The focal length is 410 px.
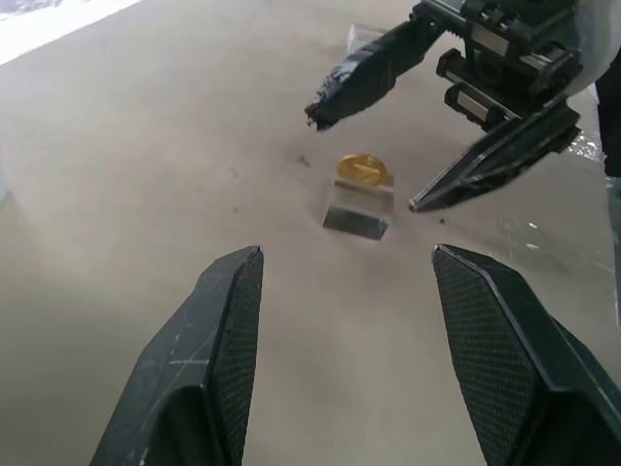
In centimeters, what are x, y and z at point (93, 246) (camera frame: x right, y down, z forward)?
(-8.4, 0.5, 15.5)

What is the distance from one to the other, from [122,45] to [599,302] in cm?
30.4

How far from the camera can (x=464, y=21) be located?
171 mm

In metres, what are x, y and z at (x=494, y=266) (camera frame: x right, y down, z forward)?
(0.036, 0.007, 0.079)

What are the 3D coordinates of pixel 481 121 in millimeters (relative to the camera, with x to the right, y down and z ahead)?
(83, -54, 195)

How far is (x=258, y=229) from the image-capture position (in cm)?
18.0

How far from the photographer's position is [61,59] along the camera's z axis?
0.740 ft

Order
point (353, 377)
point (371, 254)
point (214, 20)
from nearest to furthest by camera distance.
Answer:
point (353, 377), point (371, 254), point (214, 20)

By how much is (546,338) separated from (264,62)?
257mm

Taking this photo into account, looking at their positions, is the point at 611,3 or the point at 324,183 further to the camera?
the point at 324,183

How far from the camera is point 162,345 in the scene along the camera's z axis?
0.212ft

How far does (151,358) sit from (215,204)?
12.7 centimetres

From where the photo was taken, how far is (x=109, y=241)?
6.24 inches

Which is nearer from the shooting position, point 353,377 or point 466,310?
point 466,310

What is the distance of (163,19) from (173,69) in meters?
0.064

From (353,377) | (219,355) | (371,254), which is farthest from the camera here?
(371,254)

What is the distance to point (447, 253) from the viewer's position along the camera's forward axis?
9.4cm

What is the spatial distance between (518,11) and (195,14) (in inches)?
8.91

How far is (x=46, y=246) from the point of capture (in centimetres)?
15.1

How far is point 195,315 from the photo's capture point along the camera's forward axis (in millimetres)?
69

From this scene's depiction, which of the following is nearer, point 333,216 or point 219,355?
point 219,355

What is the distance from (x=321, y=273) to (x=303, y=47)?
7.74 inches

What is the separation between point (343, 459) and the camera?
0.113 meters
